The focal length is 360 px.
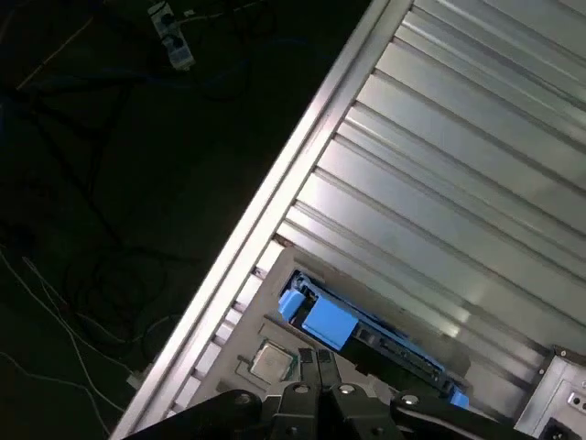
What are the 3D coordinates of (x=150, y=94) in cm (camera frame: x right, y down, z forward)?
(-48.1, -43.9, 121.6)

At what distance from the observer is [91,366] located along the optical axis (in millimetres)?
1205

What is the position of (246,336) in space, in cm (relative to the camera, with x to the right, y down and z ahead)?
(-4.5, 10.9, 35.4)

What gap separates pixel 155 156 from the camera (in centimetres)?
121.2

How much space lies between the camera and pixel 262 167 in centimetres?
121.0

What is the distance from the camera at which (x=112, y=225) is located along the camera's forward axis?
120.9cm

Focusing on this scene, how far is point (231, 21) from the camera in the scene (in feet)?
4.024

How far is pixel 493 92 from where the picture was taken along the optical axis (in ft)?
1.219

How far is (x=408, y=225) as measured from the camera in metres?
0.369

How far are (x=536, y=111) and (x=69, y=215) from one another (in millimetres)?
1315

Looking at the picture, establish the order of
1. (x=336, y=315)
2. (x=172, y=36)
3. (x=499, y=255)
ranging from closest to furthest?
(x=336, y=315) → (x=499, y=255) → (x=172, y=36)

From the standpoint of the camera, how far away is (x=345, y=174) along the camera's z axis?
1.213 ft

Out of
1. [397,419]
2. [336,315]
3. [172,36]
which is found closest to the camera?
[397,419]

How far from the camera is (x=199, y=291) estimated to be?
1.201ft

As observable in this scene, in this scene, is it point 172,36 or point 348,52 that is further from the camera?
point 172,36

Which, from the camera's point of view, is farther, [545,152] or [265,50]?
[265,50]

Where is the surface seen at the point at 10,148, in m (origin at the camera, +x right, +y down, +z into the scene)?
(-0.953, -0.256, 1.208)

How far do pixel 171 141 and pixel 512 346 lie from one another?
44.62 inches

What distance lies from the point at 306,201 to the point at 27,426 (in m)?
1.418

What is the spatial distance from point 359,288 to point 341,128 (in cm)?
16.3

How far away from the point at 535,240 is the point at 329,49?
1.063 meters

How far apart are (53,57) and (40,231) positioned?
23.14 inches

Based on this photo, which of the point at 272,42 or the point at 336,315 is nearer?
the point at 336,315
